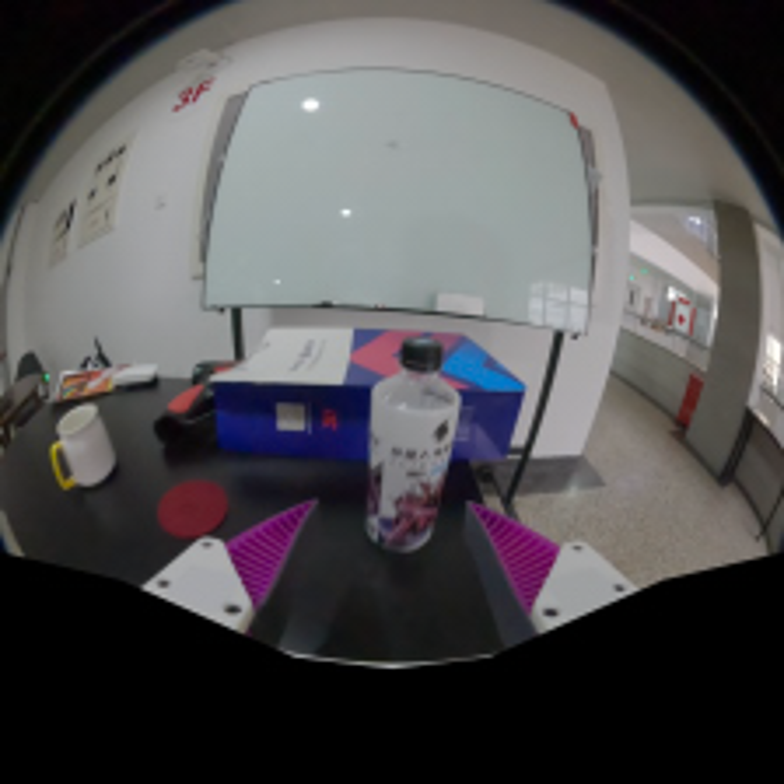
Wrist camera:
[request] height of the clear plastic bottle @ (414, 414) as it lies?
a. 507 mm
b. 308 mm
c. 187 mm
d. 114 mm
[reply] c
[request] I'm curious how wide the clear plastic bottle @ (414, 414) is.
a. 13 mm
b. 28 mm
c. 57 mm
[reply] c
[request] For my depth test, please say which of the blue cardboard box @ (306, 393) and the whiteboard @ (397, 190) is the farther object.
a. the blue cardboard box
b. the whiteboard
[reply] b
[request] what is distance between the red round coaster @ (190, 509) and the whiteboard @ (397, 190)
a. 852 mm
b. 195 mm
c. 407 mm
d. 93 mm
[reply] a
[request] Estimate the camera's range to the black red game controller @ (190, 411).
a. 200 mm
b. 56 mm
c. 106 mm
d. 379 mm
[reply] d
